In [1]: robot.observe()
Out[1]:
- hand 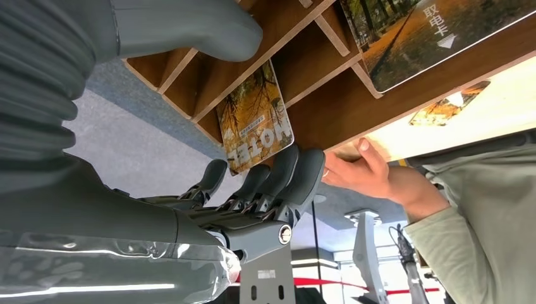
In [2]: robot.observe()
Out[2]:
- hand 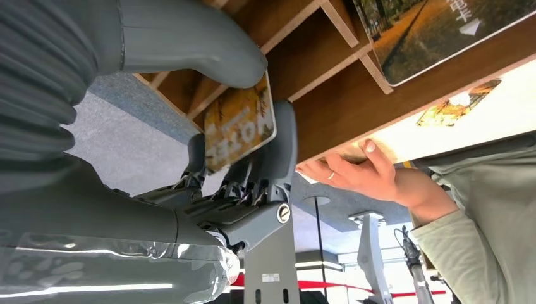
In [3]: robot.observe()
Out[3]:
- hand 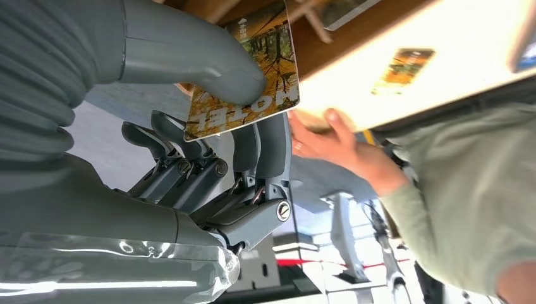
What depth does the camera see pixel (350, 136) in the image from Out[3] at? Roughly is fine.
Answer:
Roughly 49 cm.
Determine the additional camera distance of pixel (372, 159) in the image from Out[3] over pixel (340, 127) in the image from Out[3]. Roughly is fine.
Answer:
Roughly 8 cm.
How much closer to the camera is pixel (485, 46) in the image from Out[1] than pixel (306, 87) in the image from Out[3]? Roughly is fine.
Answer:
28 cm.
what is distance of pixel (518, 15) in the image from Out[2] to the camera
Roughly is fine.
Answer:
Roughly 8 cm.
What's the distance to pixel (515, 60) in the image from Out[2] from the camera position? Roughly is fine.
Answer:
Roughly 9 cm.
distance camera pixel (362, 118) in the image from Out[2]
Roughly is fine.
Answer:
Roughly 14 cm.
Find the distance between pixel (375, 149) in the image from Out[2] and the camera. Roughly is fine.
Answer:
Roughly 39 cm.
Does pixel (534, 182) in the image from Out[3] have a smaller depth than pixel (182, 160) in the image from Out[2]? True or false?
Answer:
True.
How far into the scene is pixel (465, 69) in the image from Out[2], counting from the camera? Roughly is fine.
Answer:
Roughly 10 cm.
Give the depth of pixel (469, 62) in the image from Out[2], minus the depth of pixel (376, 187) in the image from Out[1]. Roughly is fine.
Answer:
-37 cm.
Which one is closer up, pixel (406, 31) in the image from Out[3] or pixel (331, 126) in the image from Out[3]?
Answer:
Pixel (406, 31) in the image from Out[3].
